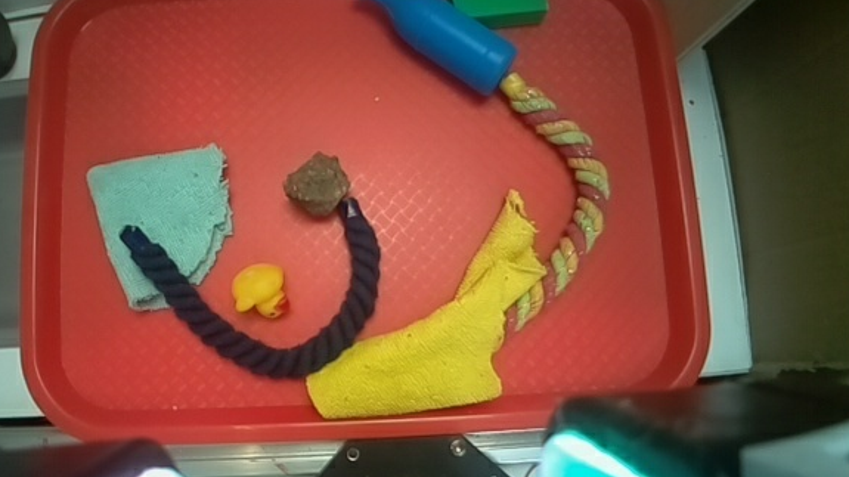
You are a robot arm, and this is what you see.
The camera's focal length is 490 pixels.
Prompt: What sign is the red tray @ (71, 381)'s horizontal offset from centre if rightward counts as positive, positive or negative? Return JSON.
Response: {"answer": "negative"}

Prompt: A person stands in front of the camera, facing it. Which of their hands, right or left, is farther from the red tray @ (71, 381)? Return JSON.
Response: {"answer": "left"}

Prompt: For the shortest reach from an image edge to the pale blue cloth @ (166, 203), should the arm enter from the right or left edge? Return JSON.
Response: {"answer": "left"}

